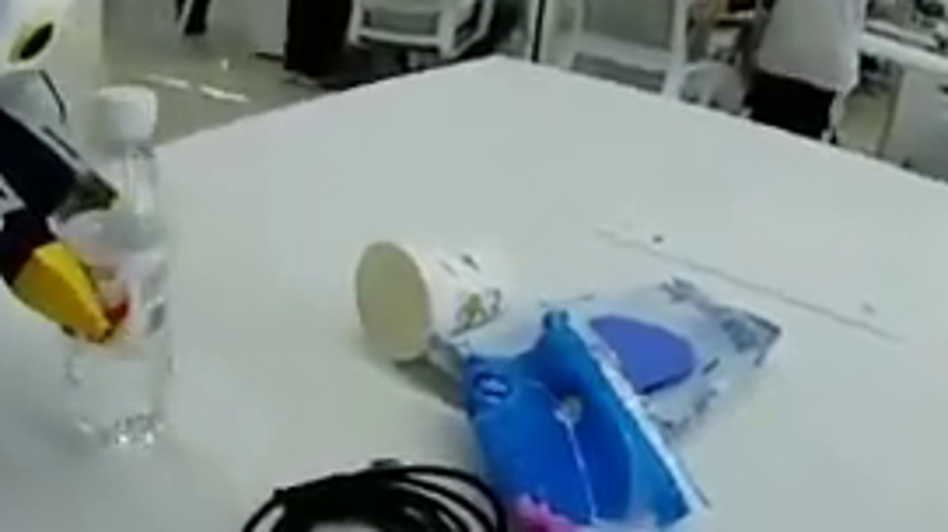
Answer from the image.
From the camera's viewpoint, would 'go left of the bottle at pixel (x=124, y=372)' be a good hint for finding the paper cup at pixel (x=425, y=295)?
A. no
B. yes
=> A. no
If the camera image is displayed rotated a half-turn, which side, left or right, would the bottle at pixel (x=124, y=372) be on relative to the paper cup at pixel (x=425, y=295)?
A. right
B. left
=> A. right
